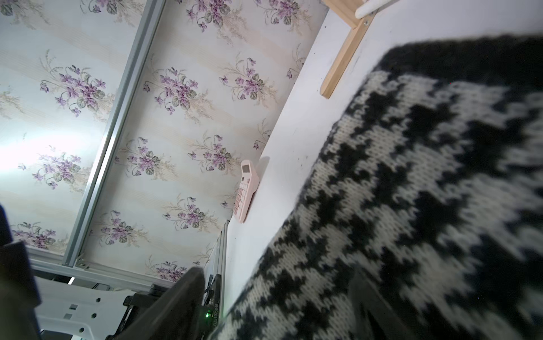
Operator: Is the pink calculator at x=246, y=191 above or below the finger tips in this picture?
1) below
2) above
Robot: 2
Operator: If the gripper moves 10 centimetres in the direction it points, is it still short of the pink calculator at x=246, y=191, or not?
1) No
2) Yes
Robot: 2
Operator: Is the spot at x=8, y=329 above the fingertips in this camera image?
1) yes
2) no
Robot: 2
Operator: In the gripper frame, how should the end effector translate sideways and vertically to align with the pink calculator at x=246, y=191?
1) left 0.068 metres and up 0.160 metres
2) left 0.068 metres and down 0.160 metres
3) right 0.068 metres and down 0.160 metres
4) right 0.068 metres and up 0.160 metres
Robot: 2
